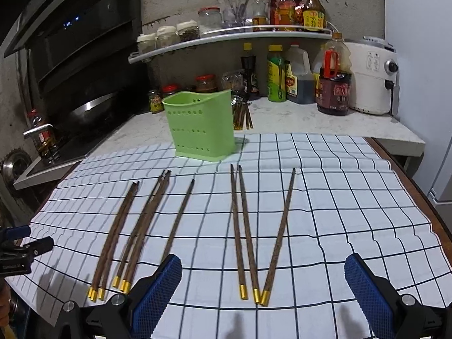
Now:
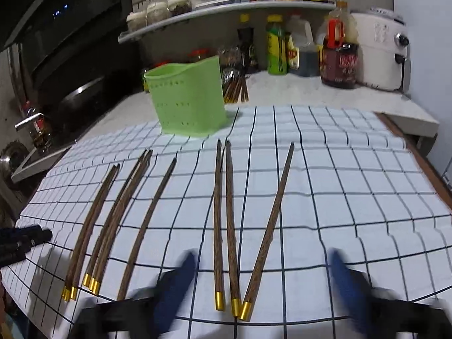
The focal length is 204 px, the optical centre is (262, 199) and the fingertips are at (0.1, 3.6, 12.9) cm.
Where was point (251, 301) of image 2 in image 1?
[269, 290]
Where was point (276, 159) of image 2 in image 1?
[281, 181]
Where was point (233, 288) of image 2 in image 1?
[254, 281]
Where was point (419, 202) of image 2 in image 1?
[401, 214]
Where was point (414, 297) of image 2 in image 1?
[396, 287]
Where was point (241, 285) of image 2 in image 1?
[259, 279]
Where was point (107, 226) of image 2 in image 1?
[134, 235]
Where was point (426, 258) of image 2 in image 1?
[406, 257]
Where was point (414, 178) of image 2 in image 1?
[396, 194]
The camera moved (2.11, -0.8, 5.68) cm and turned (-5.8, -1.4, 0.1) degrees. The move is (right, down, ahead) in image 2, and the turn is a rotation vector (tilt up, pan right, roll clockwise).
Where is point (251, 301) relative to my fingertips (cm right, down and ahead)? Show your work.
In image 1: (269, 290)
Lens distortion: large, but it mostly cancels out here
With the camera's turn undone = (269, 290) rotated by (5.8, 1.4, -0.1) degrees = (274, 266)
Shift in y = 266 - 301 = -35 px
Pixels from centre = 266 - 199 = 67 px
Depth = (focal length · move down - pixels from centre · move ahead) / shift = (204 · (-0.8) - 67 · 5.68) / (-35) = (-163.2 - 380.56) / (-35) = -543.76 / (-35) = 15.5 cm
Right of the camera ≈ -1.0 cm
Down from the camera ≈ 8.5 cm
Offset = (right, down, depth) - fingertips = (-1.0, 8.5, 15.5) - (0.1, 3.6, 12.9) = (-1.1, 4.9, 2.6) cm
Between the fingers? no
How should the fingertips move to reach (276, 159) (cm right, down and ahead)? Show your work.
In image 1: (281, 181)
Lens distortion: small
With the camera's turn undone = (281, 181) rotated by (5.8, 1.4, -0.1) degrees = (286, 160)
Shift in x = 286 - 276 = 10 px
Pixels from centre = 286 - 262 = 24 px
Depth = (focal length · move right - pixels from centre · move ahead) / shift = (204 · 2.11 - 24 · 5.68) / 10 = (430.44 - 136.32) / 10 = 294.12 / 10 = 29.4 cm
Right of the camera = (x - centre x) · depth / focal length = (276 - 262) · 29.4 / 204 = 2.0 cm
Down from the camera = (y - centre y) · depth / focal length = (159 - 199) · 29.4 / 204 = -5.8 cm
Offset = (right, down, depth) - fingertips = (2.0, -5.8, 29.4) - (0.1, 3.6, 12.9) = (1.9, -9.4, 16.5) cm
Between the fingers? no
